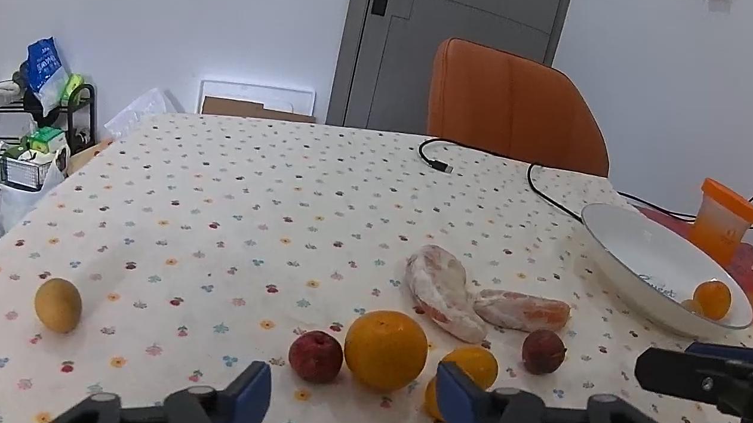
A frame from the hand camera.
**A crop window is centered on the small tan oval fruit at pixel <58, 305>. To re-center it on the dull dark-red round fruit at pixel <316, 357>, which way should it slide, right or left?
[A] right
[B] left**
[A]

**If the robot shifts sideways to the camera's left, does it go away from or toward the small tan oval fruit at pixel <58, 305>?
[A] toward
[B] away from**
[A]

